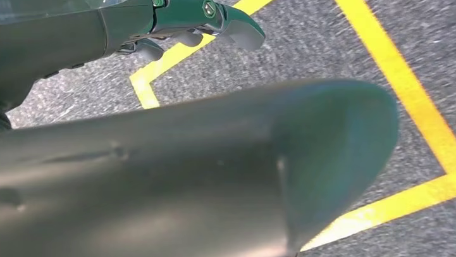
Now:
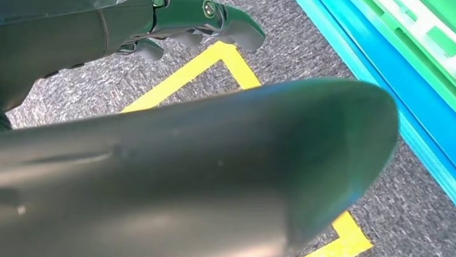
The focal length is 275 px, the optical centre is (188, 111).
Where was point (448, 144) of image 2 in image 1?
out of view
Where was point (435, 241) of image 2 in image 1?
out of view
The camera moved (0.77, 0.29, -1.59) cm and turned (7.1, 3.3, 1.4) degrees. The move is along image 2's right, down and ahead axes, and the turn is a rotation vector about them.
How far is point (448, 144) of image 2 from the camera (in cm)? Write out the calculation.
Same point in image 1: out of view, so can't triangulate
Depth by eye ≈ 28.0 cm
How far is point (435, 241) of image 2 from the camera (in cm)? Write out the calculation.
Same point in image 1: out of view, so can't triangulate
Depth by eye ≈ 41.4 cm
